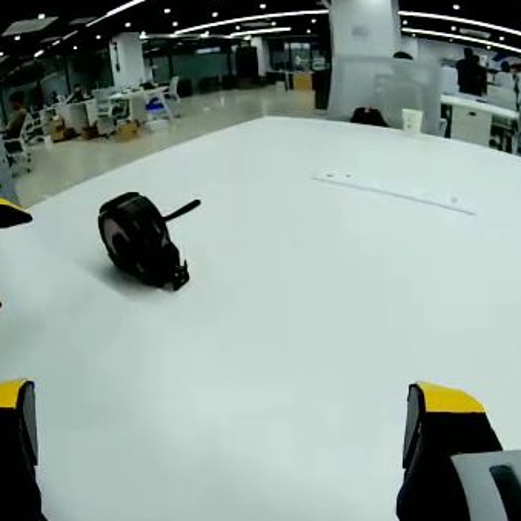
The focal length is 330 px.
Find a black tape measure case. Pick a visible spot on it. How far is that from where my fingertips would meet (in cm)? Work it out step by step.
Where the fingertips would meet: pixel (232, 376), depth ≈ 12.5 cm
Black tape measure case: pixel (134, 234), depth ≈ 30.2 cm
Forward = object depth − fingertip depth = 30.2 − 12.5 = 17.7 cm
Right of the fingertips ≈ -8.9 cm
Down from the fingertips ≈ -5.6 cm
Straight-line distance = √(forward² + right² + down²) = √(17.7² + (-8.9)² + (-5.6)²) = 20.6 cm
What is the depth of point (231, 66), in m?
5.29
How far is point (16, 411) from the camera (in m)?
0.07
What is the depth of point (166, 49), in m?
5.20
